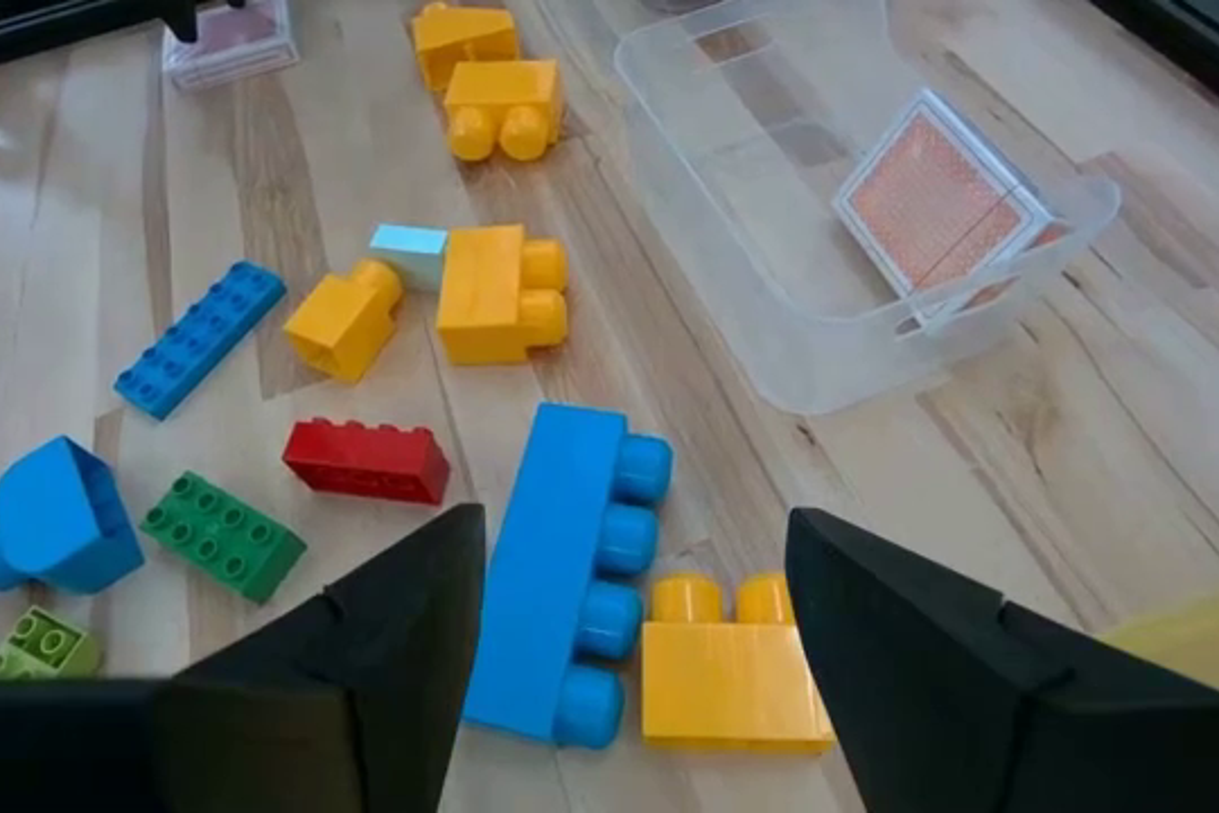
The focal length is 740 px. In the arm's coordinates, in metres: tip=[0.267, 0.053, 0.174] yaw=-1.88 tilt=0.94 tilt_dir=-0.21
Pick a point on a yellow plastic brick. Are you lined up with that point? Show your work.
Yellow plastic brick: pixel (734, 676)
Going straight down, the gripper lands at: (664, 725)
Error right in the picture ≈ 0.025 m
Error up in the picture ≈ 0.015 m
Picture right, in the arm's axes = (cos(yaw), sin(yaw)) = (cos(-1.88), sin(-1.88)) = (-0.304, -0.953)
Picture up, in the arm's axes = (-sin(yaw), cos(yaw)) = (0.953, -0.304)
Move = error right · picture right + error up · picture up = 0.025 · (-0.304, -0.953) + 0.015 · (0.953, -0.304) = (0.007, -0.028) m
Goal = tip + move = (0.267, 0.053) + (0.007, -0.028) = (0.274, 0.025) m
Length of the move = √(0.007² + (-0.028)²) = 0.029 m
Lined up (within 0.02 m)? 0.029 ≥ 0.02, so no
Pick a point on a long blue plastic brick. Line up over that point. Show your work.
Long blue plastic brick: pixel (567, 574)
Going straight down, the gripper lands at: (664, 725)
Error right in the picture ≈ -0.032 m
Error up in the picture ≈ 0.054 m
Picture right, in the arm's axes = (cos(yaw), sin(yaw)) = (cos(-1.88), sin(-1.88)) = (-0.304, -0.953)
Picture up, in the arm's axes = (-sin(yaw), cos(yaw)) = (0.953, -0.304)
Move = error right · picture right + error up · picture up = -0.032 · (-0.304, -0.953) + 0.054 · (0.953, -0.304) = (0.061, 0.014) m
Goal = tip + move = (0.267, 0.053) + (0.061, 0.014) = (0.328, 0.067) m
Length of the move = √(0.061² + 0.014²) = 0.063 m
Lined up to begin with (within 0.02 m)? 0.063 ≥ 0.02, so no
